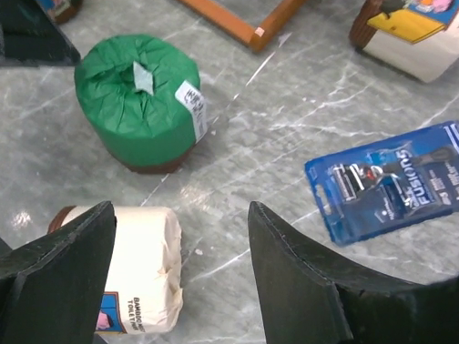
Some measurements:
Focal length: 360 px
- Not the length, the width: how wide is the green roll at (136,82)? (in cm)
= 11
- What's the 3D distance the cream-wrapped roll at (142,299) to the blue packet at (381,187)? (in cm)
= 28
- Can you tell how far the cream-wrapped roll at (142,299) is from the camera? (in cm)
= 29
